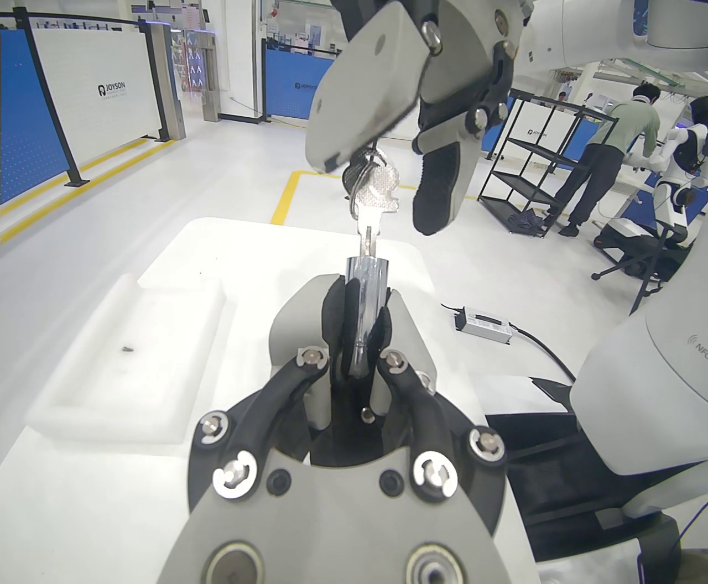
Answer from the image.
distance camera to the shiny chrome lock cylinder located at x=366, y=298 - 11 cm
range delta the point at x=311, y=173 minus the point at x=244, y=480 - 283 cm
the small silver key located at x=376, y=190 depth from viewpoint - 12 cm
